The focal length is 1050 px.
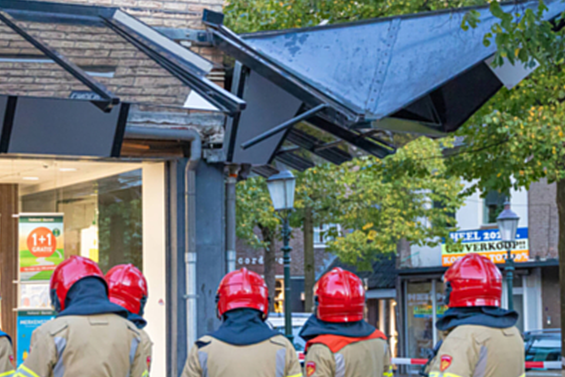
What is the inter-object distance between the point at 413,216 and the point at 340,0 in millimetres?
16895

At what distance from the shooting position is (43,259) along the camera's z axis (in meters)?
9.23

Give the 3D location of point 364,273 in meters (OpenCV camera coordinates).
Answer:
(2.73, 2.83, 35.01)

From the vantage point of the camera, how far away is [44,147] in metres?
8.06

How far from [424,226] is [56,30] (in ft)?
73.7

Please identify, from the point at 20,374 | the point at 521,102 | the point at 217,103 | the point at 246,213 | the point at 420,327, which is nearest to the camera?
the point at 20,374

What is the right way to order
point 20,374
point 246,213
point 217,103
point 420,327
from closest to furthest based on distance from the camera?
point 20,374 → point 217,103 → point 246,213 → point 420,327

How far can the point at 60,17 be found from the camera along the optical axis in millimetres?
8758

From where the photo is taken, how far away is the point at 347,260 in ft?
93.5

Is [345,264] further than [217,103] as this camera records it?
Yes

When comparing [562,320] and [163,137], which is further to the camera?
[562,320]

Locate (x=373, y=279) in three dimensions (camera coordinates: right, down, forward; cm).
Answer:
(299, 300, 3477)

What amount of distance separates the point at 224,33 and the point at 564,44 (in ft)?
9.54

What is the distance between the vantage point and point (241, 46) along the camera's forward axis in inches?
358

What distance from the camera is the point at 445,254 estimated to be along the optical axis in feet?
102

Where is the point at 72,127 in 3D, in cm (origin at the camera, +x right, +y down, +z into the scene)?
(-161, -46, 793)

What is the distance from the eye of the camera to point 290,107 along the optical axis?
30.3ft

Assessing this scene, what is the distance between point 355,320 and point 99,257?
353 centimetres

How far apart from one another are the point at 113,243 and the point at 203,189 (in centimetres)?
96

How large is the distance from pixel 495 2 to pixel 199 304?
3.53 metres

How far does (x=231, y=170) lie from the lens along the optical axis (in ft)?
31.2

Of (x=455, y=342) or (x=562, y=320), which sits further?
(x=562, y=320)

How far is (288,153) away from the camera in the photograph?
11.1 meters
